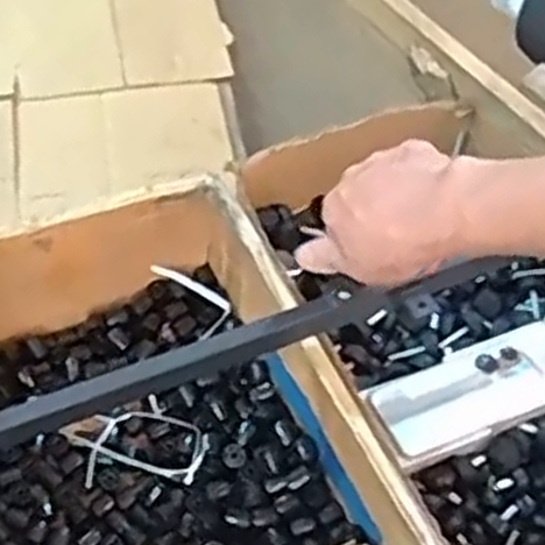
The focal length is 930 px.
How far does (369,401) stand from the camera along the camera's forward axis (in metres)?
0.84

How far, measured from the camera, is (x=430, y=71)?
3.447 feet

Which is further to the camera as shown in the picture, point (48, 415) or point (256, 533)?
point (256, 533)

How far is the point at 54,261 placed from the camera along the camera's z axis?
854mm

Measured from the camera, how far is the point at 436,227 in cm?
57.1

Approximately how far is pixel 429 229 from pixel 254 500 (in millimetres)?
353

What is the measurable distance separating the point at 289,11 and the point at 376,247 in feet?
6.02

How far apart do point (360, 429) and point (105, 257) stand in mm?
314

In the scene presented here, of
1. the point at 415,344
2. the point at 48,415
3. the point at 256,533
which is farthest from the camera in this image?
the point at 415,344

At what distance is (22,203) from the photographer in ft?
6.18

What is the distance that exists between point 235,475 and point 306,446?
7.0 cm

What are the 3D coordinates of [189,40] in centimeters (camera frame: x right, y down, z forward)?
(-19.7, -54.3, 222.3)

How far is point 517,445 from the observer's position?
0.85m

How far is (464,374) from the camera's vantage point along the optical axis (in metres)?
0.87

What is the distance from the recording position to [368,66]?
7.475 ft

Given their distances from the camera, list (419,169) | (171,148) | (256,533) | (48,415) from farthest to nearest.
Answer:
(171,148) > (256,533) > (48,415) > (419,169)

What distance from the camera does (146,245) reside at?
90.7 centimetres

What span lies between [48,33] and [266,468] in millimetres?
1655

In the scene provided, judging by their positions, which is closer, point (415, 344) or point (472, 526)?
point (472, 526)

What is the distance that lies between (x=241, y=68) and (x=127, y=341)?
156.1cm

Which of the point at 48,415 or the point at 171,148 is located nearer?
the point at 48,415

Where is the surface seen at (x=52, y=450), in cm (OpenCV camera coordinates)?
(-20.6, 16.7, 85.7)

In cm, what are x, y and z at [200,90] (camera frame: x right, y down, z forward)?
(-16.3, -40.8, 212.2)
